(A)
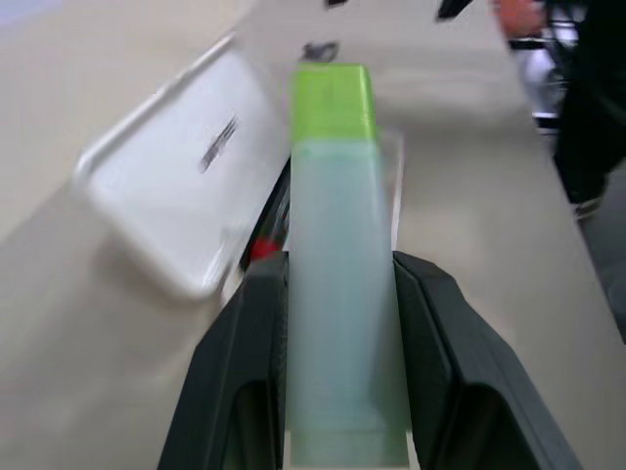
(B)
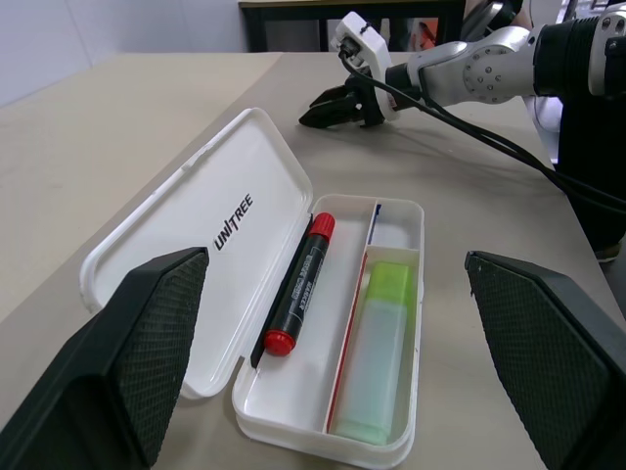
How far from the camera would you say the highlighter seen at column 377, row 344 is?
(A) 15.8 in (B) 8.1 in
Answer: (B) 8.1 in
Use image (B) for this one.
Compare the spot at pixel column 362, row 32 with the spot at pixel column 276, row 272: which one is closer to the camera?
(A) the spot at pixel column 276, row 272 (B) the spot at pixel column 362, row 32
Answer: (A) the spot at pixel column 276, row 272
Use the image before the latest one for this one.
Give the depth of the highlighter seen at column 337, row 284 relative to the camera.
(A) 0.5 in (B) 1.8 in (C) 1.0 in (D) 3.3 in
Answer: (D) 3.3 in
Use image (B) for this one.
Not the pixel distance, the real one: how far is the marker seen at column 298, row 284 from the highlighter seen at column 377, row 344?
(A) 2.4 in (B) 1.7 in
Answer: (A) 2.4 in
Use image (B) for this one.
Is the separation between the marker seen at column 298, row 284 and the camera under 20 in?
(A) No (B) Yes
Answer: (B) Yes
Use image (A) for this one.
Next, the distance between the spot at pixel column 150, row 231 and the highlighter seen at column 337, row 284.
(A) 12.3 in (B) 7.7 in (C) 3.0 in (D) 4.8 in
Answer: (D) 4.8 in
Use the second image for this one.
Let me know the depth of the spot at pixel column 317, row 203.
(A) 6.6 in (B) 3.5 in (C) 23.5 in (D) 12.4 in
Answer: (D) 12.4 in
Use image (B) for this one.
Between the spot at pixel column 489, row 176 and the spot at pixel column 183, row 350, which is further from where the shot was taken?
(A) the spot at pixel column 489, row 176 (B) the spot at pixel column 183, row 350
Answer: (A) the spot at pixel column 489, row 176
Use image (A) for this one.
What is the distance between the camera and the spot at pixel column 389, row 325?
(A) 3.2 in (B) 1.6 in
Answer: (A) 3.2 in
